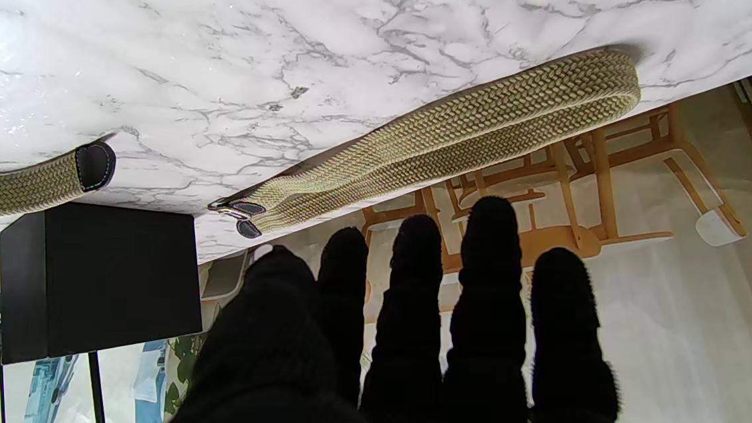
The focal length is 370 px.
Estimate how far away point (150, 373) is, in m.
1.68
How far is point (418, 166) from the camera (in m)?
0.36
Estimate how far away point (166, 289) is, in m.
0.42
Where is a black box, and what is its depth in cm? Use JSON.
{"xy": [100, 292], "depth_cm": 35.9}
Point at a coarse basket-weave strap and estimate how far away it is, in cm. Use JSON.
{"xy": [35, 188], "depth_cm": 28.1}
